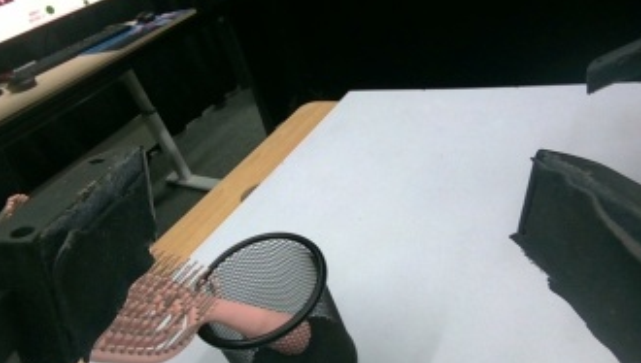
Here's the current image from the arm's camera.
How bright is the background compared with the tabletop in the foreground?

The background is much darker than the brightly lit tabletop.

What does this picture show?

A pink hairbrush rests in the opening of a black mesh holder on a white-topped table, with dark gripper jaws on either side and another desk in the background.

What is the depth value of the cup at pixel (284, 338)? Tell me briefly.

Around 236 mm.

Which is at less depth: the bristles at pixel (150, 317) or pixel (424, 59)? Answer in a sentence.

The bristles at pixel (150, 317) are in front.

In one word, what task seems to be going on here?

Tidying

